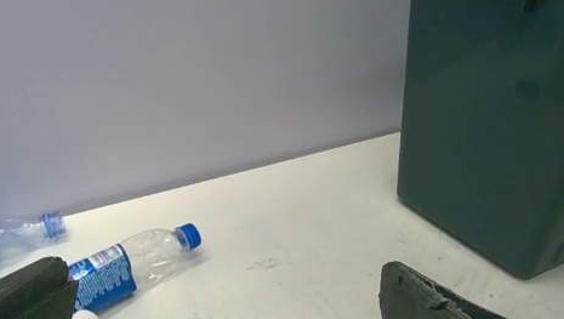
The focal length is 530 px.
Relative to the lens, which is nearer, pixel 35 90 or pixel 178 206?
pixel 35 90

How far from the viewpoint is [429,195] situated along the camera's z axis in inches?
26.50

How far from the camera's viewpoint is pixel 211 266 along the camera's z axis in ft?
2.004

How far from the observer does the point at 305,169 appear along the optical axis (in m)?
0.808

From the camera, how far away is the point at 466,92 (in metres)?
0.574

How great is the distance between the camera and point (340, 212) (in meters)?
0.709

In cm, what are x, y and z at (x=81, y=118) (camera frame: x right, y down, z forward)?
(-25.2, -5.2, 65.1)

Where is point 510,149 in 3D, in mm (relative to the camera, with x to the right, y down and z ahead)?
(229, -8, 551)

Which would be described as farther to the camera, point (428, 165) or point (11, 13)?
point (428, 165)

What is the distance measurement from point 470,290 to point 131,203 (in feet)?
1.463

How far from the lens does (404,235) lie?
66.9cm

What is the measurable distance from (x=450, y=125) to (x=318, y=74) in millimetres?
245

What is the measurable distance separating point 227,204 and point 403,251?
0.242 metres

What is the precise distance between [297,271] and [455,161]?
0.219m

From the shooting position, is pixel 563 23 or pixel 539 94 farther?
pixel 539 94

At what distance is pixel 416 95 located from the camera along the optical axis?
63.8cm

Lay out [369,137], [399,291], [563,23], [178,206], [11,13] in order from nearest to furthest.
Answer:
1. [399,291]
2. [563,23]
3. [11,13]
4. [178,206]
5. [369,137]

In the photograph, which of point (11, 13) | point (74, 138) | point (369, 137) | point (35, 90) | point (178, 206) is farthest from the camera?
point (369, 137)

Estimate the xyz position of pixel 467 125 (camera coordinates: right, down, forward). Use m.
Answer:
(0.199, -0.035, 0.589)

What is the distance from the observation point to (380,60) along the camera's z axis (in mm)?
836

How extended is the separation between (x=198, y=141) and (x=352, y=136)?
0.270 m

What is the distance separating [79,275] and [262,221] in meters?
0.259

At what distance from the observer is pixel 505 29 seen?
0.514 metres
